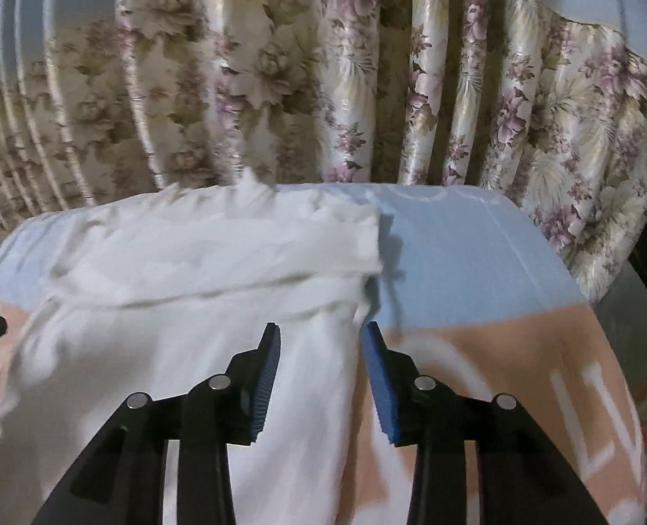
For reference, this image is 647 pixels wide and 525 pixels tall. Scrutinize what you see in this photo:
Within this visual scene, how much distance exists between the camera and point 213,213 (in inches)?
12.70

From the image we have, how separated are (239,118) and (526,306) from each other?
501 millimetres

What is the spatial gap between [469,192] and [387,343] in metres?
0.29

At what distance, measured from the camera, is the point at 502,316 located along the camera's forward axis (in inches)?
8.53

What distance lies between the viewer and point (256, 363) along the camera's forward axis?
3.45 inches

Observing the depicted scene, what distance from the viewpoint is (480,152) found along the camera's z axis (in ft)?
1.64

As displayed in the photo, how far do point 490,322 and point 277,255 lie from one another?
0.20 m

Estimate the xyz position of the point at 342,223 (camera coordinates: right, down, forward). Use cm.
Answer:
(1.8, -3.8, 27.3)

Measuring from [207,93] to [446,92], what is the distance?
1.598ft

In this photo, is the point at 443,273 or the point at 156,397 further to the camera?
the point at 443,273

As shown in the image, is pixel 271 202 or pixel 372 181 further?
pixel 372 181

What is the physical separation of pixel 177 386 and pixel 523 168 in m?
0.73

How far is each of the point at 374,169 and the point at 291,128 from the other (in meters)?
0.21

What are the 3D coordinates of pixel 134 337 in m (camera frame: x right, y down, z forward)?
(-0.164, 0.066, 0.197)

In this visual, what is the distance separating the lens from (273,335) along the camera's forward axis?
0.11 metres

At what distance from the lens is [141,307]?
0.22 meters

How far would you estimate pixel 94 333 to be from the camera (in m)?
0.20

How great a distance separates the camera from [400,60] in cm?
45.2

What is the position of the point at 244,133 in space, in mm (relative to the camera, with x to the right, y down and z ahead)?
(-141, -233, 452)

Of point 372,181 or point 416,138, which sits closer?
point 416,138

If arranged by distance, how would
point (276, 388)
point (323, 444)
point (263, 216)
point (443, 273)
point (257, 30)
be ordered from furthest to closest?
point (257, 30), point (263, 216), point (443, 273), point (276, 388), point (323, 444)

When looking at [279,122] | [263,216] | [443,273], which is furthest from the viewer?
[279,122]

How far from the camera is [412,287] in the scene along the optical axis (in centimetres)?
24.5
